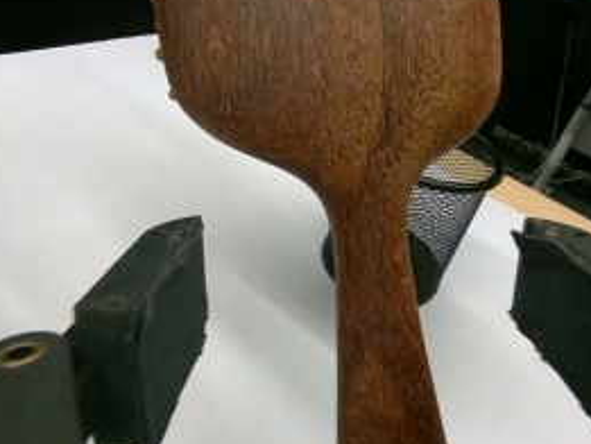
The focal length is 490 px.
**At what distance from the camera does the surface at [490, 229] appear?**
395 mm.

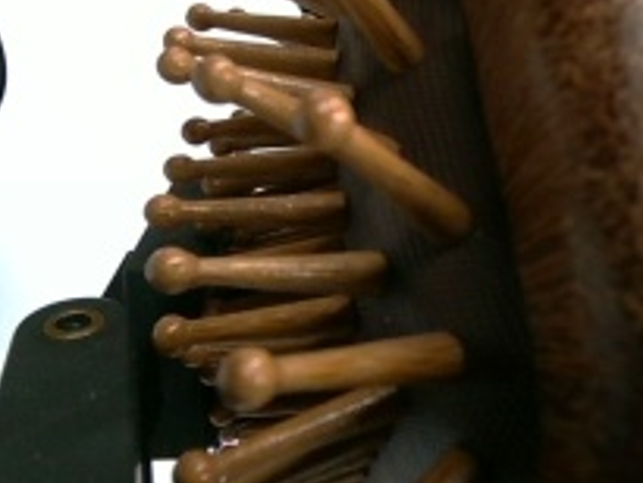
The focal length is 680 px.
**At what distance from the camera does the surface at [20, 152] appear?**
322 mm.

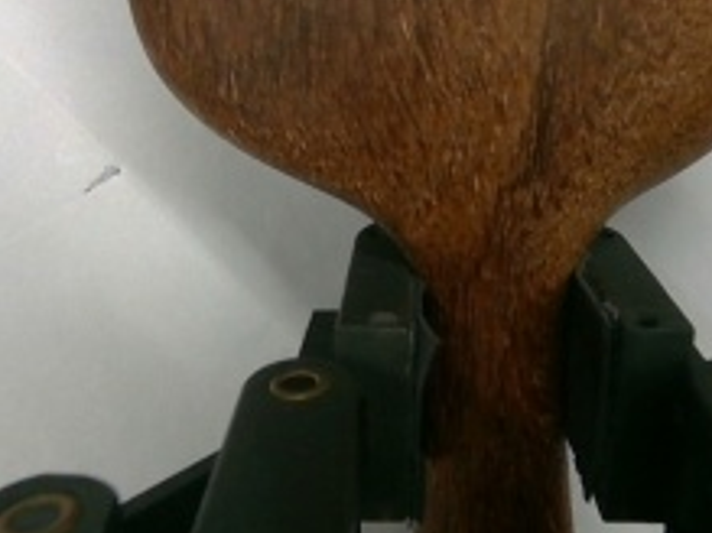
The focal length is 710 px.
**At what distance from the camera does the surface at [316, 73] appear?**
68 mm.

